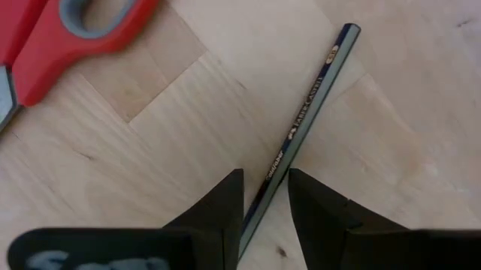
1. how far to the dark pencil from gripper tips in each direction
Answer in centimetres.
3.5 to the right, 6.2 up and 1.4 forward
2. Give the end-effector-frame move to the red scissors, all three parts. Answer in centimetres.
8.3 to the left, 5.8 up and 0.2 forward
